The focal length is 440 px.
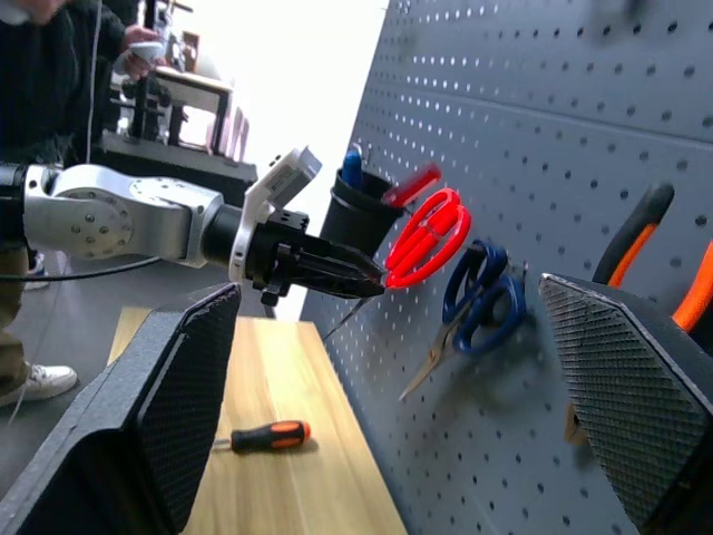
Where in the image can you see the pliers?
(635, 236)

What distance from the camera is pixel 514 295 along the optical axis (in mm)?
296

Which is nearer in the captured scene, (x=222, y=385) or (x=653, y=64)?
(x=222, y=385)

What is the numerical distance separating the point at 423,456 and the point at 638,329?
0.403 m

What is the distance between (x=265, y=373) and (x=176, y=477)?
53.4cm

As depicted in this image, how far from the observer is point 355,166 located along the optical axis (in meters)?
0.420

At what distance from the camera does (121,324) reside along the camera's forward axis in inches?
23.65

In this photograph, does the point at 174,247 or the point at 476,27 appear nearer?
the point at 174,247

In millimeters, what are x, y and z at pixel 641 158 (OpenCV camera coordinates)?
(172, -64, 262)

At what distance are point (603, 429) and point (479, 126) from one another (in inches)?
14.56

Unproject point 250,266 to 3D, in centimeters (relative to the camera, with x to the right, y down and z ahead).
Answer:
(-7.9, 0.1, 34.0)

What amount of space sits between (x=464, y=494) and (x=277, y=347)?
13.80 inches

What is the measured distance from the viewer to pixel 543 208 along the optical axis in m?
0.327

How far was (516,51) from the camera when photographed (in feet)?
1.230

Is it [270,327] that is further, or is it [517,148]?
[270,327]

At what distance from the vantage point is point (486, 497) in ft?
1.136

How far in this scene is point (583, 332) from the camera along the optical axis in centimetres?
8.8

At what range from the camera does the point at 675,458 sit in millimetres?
64
